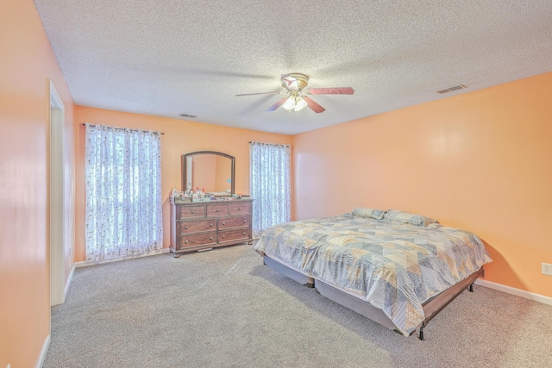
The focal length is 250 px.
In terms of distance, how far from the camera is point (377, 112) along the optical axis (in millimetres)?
4309

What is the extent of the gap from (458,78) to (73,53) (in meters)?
4.05

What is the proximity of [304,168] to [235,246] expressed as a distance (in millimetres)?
2430

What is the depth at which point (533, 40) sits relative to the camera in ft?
6.96

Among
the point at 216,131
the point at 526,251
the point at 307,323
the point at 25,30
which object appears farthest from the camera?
the point at 216,131

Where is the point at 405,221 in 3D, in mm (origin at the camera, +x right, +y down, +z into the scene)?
(1909, 545, 3664)

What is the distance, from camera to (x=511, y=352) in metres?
1.95

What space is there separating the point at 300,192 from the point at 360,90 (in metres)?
3.25

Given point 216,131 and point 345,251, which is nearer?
point 345,251

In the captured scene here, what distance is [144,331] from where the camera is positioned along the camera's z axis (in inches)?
87.8

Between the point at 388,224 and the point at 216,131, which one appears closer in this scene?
the point at 388,224

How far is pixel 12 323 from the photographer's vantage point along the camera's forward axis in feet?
4.36

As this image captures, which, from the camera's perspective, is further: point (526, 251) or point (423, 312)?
point (526, 251)

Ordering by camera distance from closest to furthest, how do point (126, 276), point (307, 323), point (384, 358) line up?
point (384, 358)
point (307, 323)
point (126, 276)

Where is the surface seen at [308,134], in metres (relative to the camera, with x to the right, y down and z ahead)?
(0.77, -1.19, 5.94)

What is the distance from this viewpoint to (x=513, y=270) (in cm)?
297

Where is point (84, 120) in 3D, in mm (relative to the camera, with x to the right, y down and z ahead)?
(-3051, -1015, 3961)

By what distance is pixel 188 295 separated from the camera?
2.92 metres

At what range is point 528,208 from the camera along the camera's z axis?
2.88 metres

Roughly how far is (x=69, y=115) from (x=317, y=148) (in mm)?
4392

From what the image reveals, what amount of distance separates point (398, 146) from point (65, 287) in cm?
499

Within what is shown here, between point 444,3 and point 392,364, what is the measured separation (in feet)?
8.48

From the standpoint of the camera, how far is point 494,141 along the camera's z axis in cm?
312
